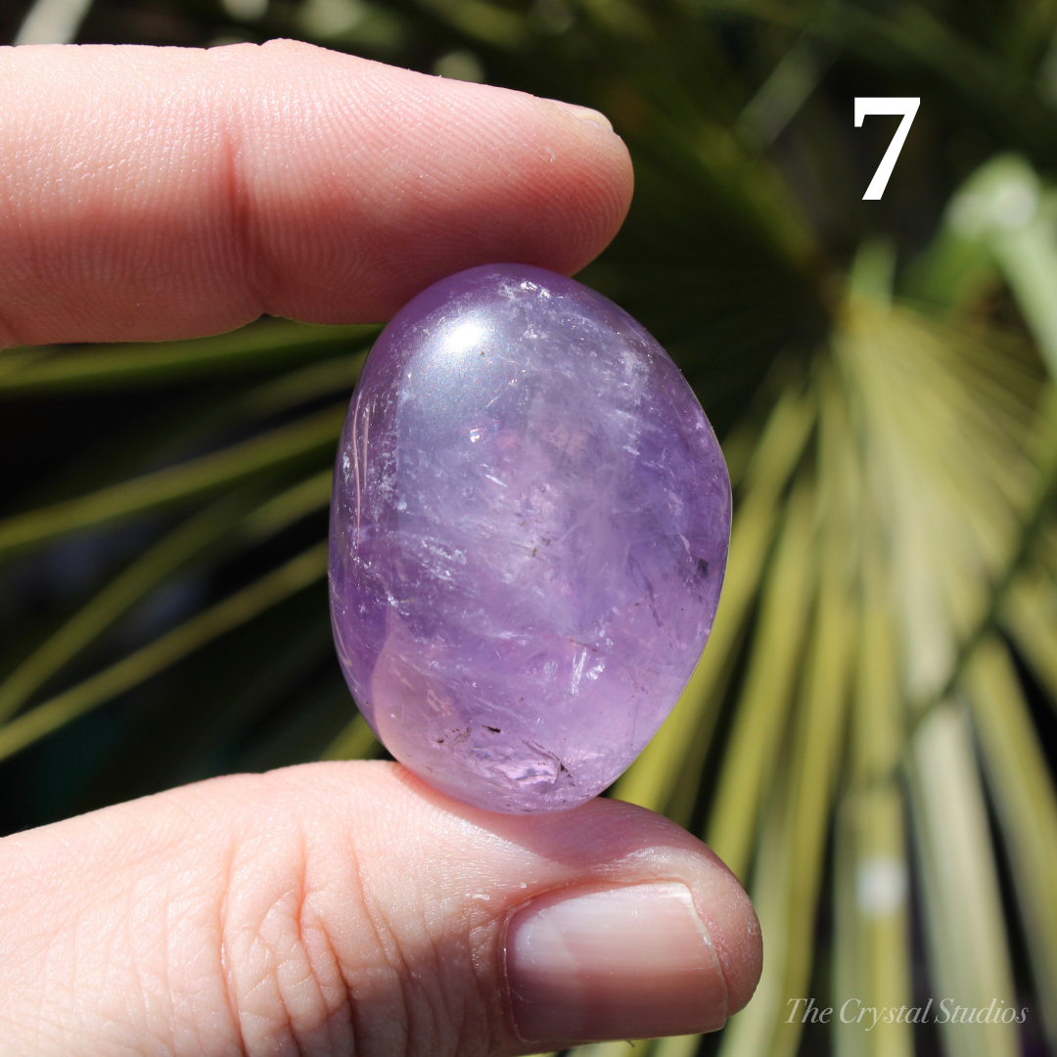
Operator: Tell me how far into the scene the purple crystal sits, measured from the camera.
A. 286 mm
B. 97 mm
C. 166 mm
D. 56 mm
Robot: B
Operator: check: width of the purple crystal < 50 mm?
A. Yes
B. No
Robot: A
